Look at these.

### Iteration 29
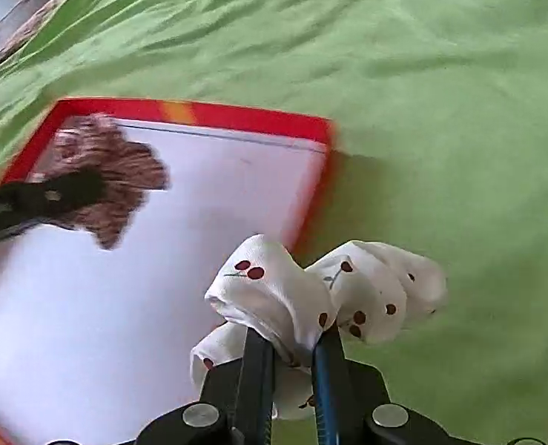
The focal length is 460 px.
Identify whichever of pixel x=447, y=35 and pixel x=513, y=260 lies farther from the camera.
Pixel x=447, y=35.
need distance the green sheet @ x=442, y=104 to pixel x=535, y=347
167 mm.
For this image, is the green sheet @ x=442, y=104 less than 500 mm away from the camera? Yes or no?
Yes.
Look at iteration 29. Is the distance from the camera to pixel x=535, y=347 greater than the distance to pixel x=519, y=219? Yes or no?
No.

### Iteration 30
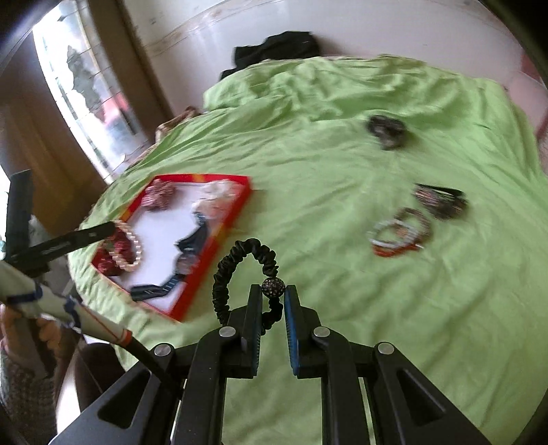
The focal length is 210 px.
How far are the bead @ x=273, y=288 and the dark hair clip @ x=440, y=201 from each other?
295 mm.
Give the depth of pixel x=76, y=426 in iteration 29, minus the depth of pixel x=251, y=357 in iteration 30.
158 mm.
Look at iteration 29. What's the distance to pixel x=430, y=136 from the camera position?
269 mm.
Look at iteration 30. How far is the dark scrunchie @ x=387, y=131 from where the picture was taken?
351 mm.
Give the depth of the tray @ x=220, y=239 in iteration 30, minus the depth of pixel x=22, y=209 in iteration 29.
140 mm.
